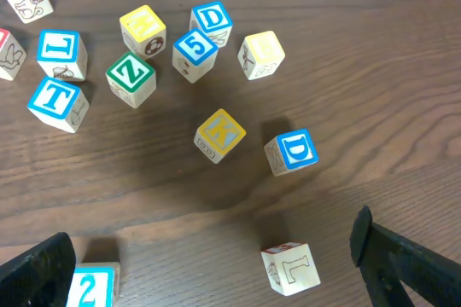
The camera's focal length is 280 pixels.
remaining end effector advance to the blue-edged cube located at column 59, row 106 (cm) ... 13.3
required lateral move for the blue-edged cube located at column 59, row 106 ... left
Image vertical correction to aim the fingers at the yellow-faced cube located at column 142, row 26 ... up
the yellow-faced cube located at column 142, row 26 offset from gripper (L/R) (cm; use signs: + is right) ... -5.8
Fingers up or down in cam image for the blue-edged cube located at column 59, row 106 ... up
forward distance from fingertips along the approach axis to the yellow-faced cube located at column 142, row 26 (cm) ... 19.3
